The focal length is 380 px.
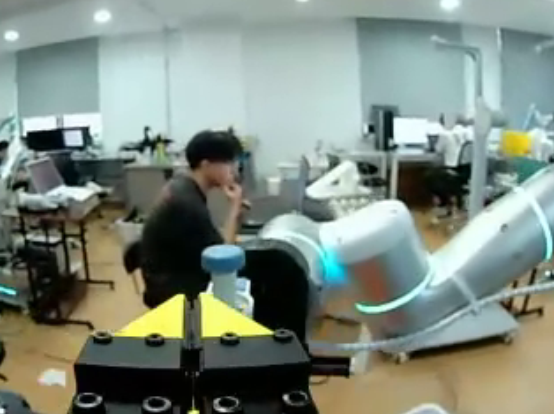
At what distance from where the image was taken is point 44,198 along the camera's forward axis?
70.48 inches

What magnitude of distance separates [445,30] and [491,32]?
2.975 feet

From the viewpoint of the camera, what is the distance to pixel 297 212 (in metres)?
1.745

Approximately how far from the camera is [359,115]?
4936 millimetres

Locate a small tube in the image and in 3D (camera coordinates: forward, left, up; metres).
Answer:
(223,273), at (0.154, 0.022, -0.028)

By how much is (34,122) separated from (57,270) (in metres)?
3.697

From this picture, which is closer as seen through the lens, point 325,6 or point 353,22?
point 325,6

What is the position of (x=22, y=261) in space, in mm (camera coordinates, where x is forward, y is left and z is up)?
(2038, 1635, -417)

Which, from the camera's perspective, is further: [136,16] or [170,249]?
[136,16]

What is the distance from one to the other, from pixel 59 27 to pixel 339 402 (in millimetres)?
4795

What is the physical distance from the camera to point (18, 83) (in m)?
4.603

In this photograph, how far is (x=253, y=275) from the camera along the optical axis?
26.9cm

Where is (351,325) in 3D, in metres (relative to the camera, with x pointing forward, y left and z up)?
(2.186, -0.477, -0.717)

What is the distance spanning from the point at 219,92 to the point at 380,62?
2.260 m

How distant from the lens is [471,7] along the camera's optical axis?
3.848 meters

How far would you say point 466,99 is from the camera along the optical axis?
16.139 ft

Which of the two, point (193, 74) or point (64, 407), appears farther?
point (193, 74)

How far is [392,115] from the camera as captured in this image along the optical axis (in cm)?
472.3
